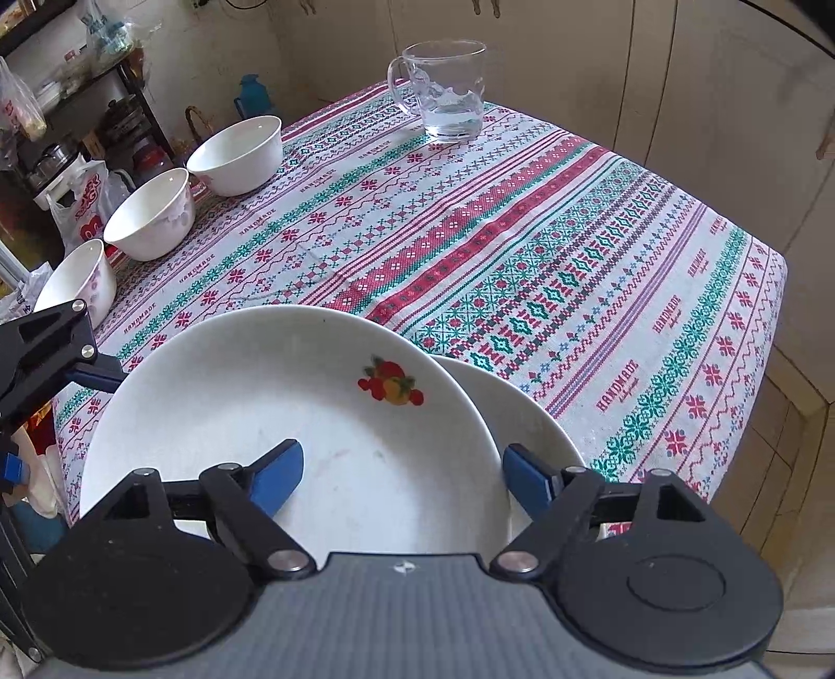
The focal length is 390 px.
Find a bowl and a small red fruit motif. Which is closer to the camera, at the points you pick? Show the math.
Bowl: at (236, 161), depth ≈ 30.5 cm
Small red fruit motif: at (386, 380), depth ≈ 15.0 cm
Depths: 15.0 < 30.5
Closer to the camera: small red fruit motif
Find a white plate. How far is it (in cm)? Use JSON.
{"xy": [407, 477], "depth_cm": 14.6}
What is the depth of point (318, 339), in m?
0.15
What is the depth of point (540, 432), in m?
0.14
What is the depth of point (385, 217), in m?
0.30
